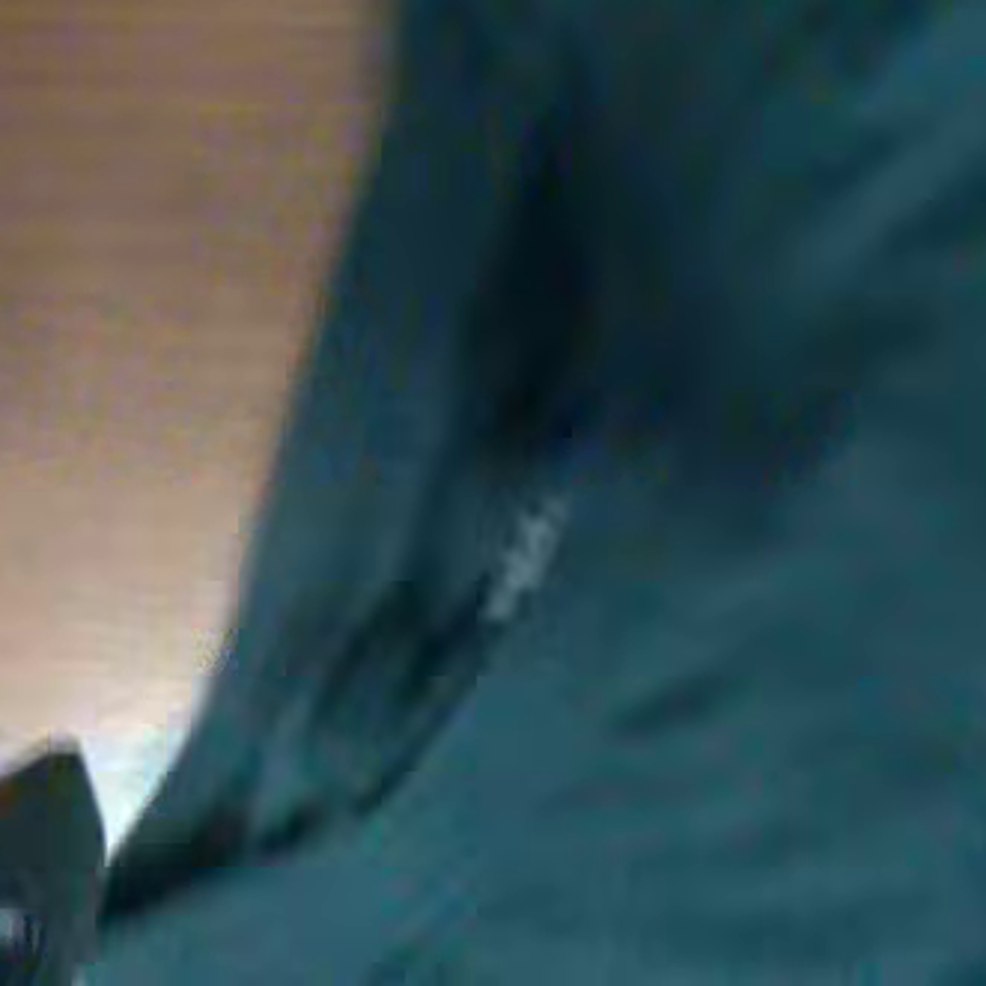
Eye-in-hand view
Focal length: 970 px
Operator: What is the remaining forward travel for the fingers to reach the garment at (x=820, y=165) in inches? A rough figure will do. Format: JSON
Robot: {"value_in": 2}
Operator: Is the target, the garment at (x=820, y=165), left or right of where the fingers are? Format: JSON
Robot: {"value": "right"}
